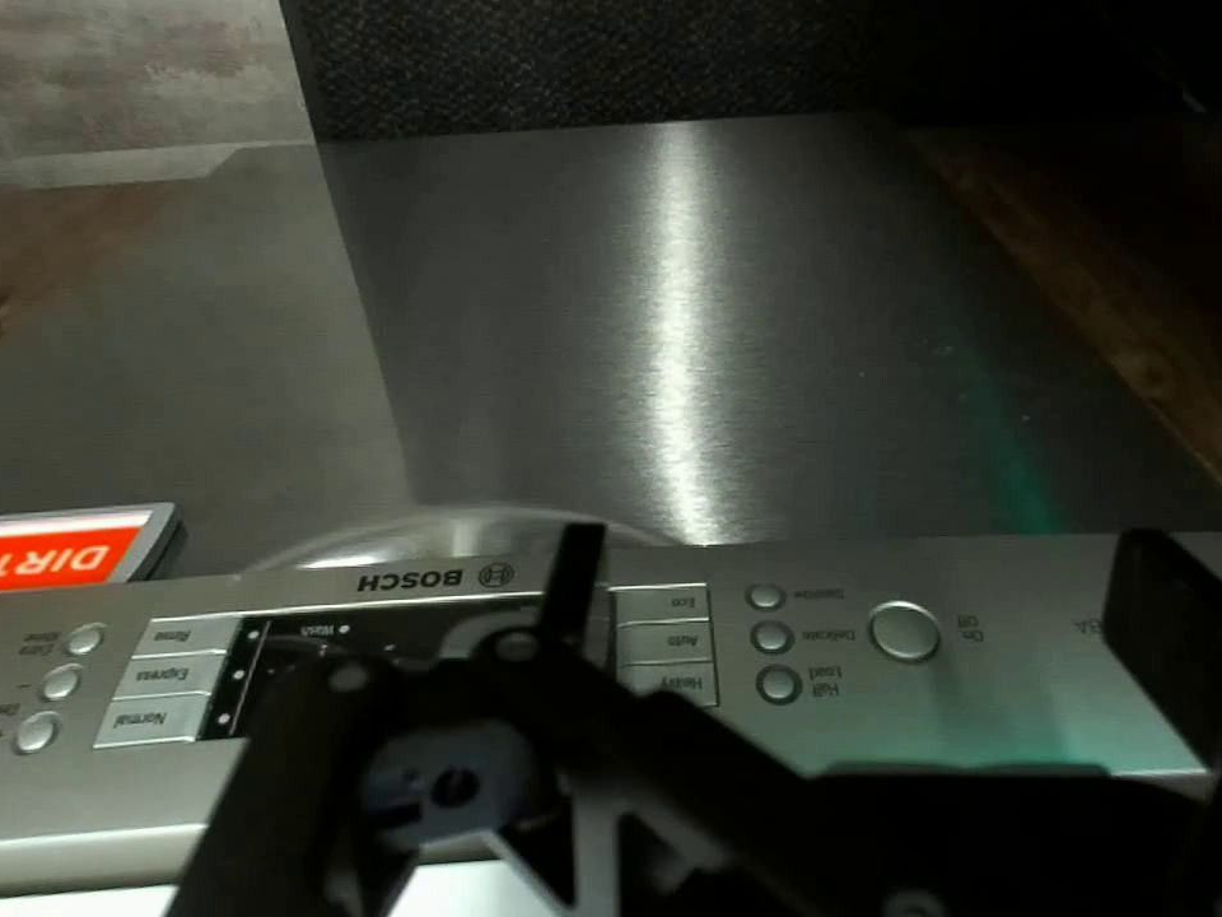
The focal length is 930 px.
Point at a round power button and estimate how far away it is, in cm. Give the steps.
Pixel: (904, 629)
Opposite edges: (870, 632), (940, 632)
Size in pixels = 940 - 870 = 70 px
True size: about 2.2 cm
Distance = focal length * true size / size in pixels = 930 * 2.2 / 70 = 29.2 cm
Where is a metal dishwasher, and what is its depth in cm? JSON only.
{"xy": [546, 317], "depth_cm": 51.6}
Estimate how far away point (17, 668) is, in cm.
29.0
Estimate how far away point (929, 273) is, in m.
0.542
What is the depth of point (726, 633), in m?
0.288
